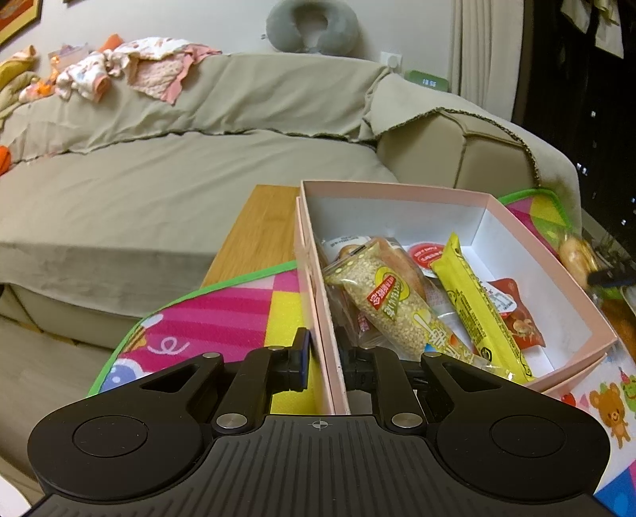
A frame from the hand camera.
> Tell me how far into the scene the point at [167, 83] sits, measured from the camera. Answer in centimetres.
75.2
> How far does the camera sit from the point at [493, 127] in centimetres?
35.4
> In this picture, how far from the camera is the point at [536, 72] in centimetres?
51.6
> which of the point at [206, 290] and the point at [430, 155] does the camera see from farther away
point at [430, 155]
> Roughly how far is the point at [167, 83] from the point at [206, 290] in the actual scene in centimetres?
90.6
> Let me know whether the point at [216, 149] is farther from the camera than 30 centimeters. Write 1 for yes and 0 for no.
1
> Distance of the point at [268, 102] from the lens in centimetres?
82.6
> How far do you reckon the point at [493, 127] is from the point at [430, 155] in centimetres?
12.7
